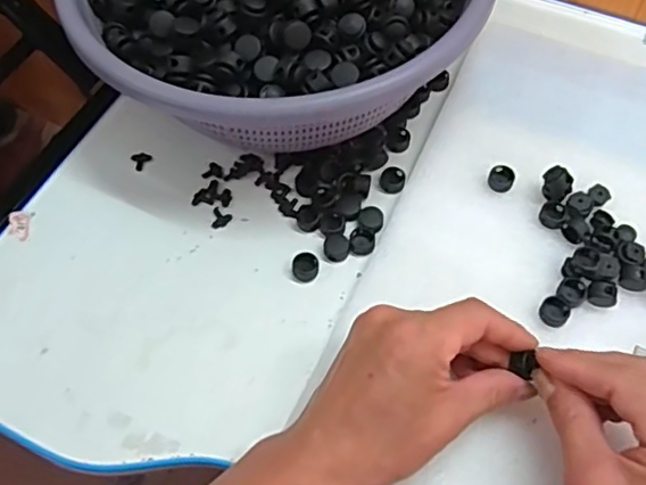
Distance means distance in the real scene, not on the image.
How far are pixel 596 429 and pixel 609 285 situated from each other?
0.108 m

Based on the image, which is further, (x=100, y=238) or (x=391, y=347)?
(x=100, y=238)

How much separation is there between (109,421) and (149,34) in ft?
0.775

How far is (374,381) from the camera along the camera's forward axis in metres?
0.323

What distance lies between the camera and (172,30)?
0.397 meters

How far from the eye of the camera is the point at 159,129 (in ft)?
1.603

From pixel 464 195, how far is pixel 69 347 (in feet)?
0.900

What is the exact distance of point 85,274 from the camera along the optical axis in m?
0.445

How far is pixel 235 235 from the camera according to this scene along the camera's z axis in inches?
17.88

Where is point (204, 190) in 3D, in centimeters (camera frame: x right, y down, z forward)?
(-8.5, -3.7, 46.9)

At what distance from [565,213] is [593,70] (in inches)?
5.60

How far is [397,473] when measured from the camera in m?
0.327

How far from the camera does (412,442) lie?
0.326 metres

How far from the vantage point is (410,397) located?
0.319 meters

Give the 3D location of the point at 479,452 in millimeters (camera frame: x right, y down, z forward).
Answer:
(86, 114, 372)

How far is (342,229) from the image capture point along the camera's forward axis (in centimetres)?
44.6

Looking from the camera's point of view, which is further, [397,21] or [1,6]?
[1,6]

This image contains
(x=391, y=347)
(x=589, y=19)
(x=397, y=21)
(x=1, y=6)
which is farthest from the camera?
(x=1, y=6)

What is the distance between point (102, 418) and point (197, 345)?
67 mm

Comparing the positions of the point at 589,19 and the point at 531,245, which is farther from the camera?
the point at 589,19

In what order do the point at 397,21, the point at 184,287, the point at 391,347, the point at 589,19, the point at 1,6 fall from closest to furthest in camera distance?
the point at 391,347
the point at 397,21
the point at 184,287
the point at 589,19
the point at 1,6

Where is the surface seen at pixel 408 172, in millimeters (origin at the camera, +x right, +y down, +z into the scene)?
(61, -50, 462)

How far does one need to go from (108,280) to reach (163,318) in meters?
0.047
